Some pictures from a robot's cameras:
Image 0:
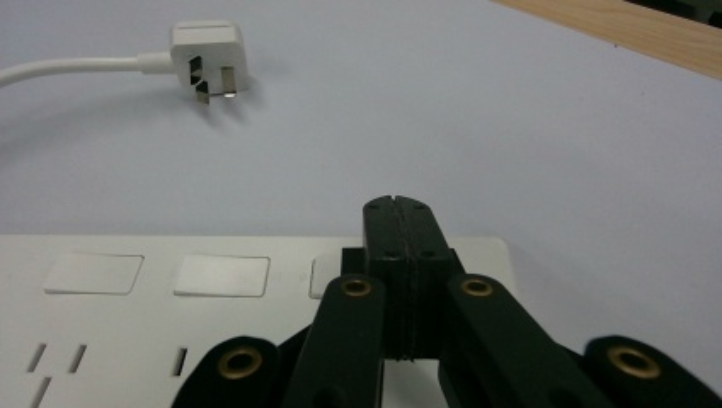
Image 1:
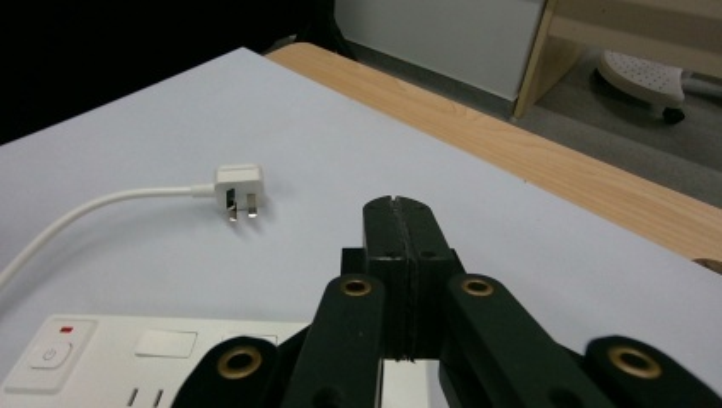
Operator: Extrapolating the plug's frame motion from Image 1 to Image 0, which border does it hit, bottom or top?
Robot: Top
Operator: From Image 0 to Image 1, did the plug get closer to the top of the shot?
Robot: No
